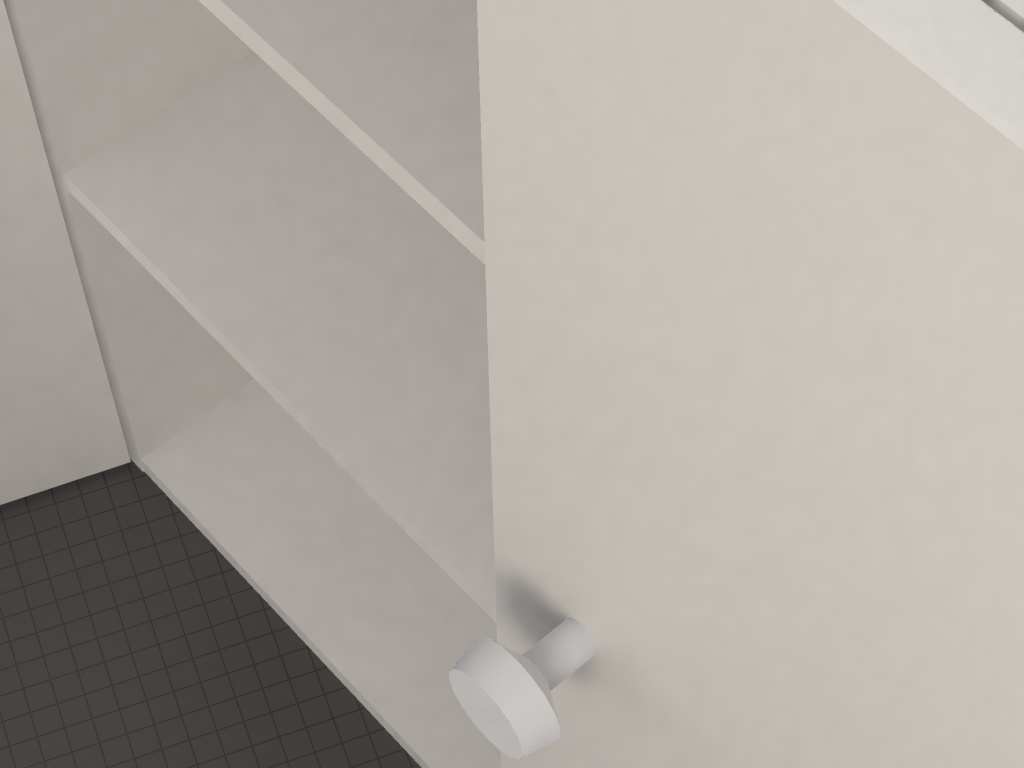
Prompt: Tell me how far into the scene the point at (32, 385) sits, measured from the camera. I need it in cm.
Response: 77.4 cm.

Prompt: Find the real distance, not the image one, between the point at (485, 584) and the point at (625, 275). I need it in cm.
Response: 22.8 cm.

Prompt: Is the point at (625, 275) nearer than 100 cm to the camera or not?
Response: Yep.

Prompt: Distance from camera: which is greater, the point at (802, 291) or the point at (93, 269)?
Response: The point at (93, 269).

